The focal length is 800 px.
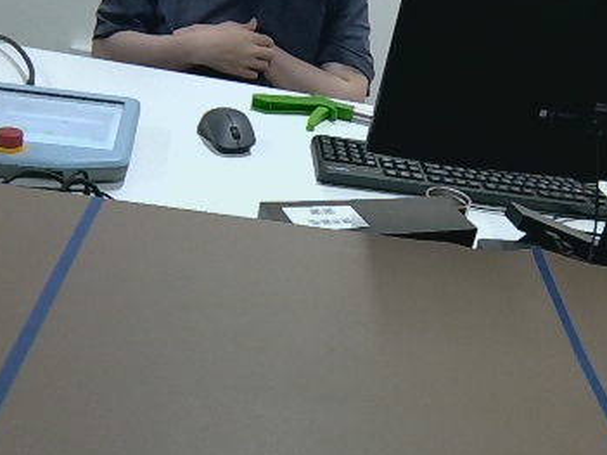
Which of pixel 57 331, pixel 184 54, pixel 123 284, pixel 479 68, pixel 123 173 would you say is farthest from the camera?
pixel 184 54

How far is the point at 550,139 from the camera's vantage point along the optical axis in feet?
2.711

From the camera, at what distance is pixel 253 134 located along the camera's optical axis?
1026 millimetres

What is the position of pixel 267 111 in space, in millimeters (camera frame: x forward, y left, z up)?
(1126, 48, 160)

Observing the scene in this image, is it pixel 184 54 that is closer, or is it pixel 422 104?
pixel 422 104

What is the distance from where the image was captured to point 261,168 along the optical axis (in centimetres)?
98.0

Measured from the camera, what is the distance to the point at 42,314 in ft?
1.771

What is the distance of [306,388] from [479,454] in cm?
12.1

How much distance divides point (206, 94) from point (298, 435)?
72.7 cm

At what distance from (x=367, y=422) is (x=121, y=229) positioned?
25.7 centimetres

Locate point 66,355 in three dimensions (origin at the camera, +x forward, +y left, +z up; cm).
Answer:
(51.1, 14.5, -8.0)

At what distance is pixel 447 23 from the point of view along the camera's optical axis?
73.8 cm

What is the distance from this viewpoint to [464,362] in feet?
1.902

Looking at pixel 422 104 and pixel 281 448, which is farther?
pixel 422 104

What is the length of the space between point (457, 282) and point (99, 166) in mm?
410

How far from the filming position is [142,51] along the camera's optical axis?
4.117 ft

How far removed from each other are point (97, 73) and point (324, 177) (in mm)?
356

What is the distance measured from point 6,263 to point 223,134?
0.461 meters

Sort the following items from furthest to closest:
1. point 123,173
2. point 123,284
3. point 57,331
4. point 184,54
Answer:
point 184,54 → point 123,173 → point 123,284 → point 57,331

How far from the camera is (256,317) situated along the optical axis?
0.579 metres

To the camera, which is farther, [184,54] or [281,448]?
[184,54]

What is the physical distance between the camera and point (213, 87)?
3.791 feet

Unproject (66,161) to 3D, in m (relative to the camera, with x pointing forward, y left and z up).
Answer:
(0.863, 0.241, 0.067)
